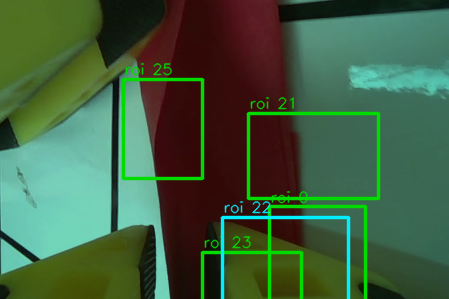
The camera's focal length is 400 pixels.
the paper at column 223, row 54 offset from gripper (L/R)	Right: 0.010 m
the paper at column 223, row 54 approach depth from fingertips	0.023 m
